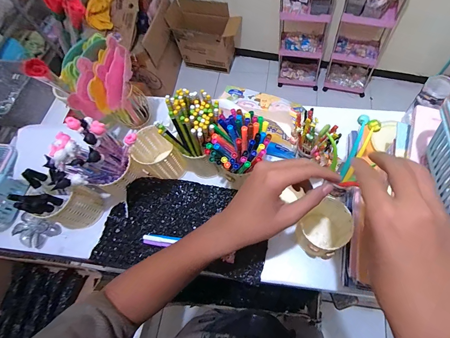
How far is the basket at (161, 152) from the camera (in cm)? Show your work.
Edge pixels: (137, 132), (181, 177)
Actual span ~ 13.0 cm
Span in the image = sqrt((181 - 137)**2 + (177 - 132)**2) = 63 px
Focal length ~ 260 px
Distance = focal length * actual span / span in the image = 260 * 13.0 / 63 = 53.7 cm
